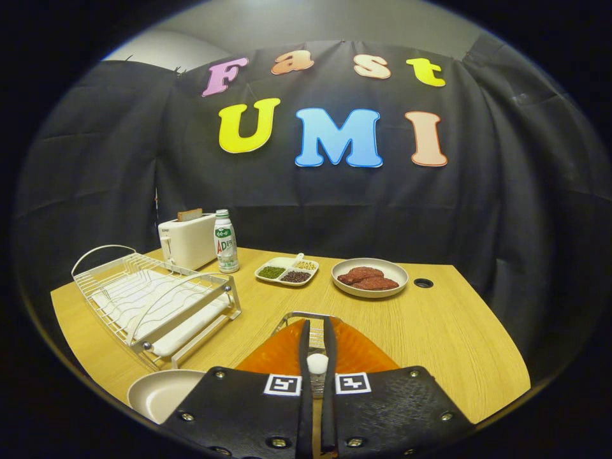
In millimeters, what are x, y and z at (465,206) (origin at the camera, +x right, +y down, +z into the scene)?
(663, -122, 683)

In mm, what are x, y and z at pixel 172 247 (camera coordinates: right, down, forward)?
(-387, 55, 513)

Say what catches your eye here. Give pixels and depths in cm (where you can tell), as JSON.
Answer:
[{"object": "basket", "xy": [318, 338]}, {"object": "white toaster", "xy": [187, 241], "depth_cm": 53.2}, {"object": "bottle", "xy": [225, 242], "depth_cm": 55.5}, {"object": "dish rack", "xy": [155, 299], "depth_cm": 37.2}, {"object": "divided tray", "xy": [287, 270], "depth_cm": 57.4}, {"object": "table", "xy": [454, 344], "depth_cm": 23.2}]

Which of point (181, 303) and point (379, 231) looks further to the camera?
point (379, 231)

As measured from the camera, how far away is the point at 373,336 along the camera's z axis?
0.297 meters

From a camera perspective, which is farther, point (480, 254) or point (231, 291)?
point (480, 254)

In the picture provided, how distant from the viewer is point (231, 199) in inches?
34.56

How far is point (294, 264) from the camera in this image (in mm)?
617

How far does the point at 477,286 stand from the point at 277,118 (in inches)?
48.53

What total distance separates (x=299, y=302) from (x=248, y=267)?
270mm

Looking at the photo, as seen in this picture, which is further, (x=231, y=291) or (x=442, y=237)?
(x=442, y=237)

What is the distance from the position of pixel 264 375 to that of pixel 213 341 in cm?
29.4

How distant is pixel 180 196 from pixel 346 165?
80.7 centimetres

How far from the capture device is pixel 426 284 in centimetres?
47.8

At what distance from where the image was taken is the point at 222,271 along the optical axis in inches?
22.74

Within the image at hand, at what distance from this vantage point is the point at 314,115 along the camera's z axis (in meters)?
0.757

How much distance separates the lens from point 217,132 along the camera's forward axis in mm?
826

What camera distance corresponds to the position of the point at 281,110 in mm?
773
